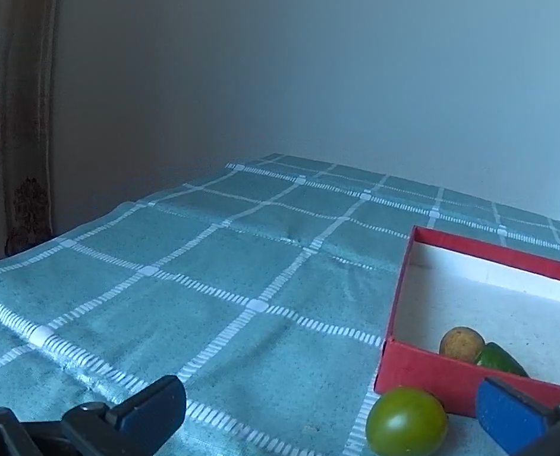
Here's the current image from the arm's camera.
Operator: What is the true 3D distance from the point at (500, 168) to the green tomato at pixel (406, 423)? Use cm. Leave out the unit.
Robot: 82
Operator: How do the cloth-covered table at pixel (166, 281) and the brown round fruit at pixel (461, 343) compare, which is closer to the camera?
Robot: brown round fruit
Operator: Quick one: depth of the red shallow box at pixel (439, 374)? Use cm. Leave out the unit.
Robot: 19
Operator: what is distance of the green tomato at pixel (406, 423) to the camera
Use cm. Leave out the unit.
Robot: 16
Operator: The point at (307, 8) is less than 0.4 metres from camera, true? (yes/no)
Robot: No.
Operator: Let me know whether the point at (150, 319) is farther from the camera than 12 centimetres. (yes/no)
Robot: Yes.
